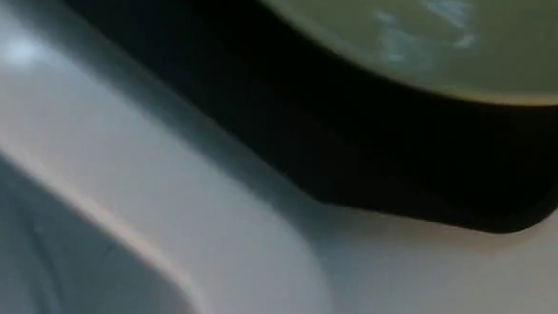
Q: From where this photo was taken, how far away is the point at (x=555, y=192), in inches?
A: 12 inches, roughly.
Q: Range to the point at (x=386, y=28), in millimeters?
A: Close to 252 millimeters.
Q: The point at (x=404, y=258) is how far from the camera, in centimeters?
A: 31 centimeters from the camera.
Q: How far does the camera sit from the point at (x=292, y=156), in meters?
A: Its depth is about 0.29 meters.
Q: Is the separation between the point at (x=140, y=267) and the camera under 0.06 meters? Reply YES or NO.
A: NO
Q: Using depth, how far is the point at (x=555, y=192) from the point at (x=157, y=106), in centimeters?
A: Around 14 centimeters.
